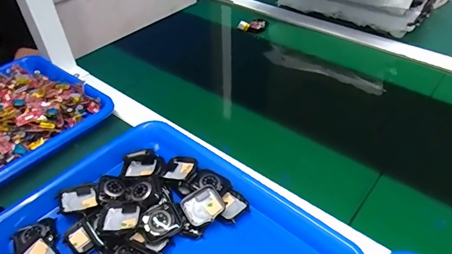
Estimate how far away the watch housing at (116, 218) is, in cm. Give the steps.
Endpoints: (100, 216), (139, 216)
Physical size ~ 4.1 cm
Size in pixels = 139 - 100 = 39 px
Focal length ~ 350 px
Distance = focal length * physical size / size in pixels = 350 * 4.1 / 39 = 36.8 cm
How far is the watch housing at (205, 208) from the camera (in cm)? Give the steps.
Endpoints: (185, 216), (220, 196)
Physical size ~ 4.5 cm
Size in pixels = sqrt((220 - 185)**2 + (216 - 196)**2) = 40 px
Distance = focal length * physical size / size in pixels = 350 * 4.5 / 40 = 39.4 cm
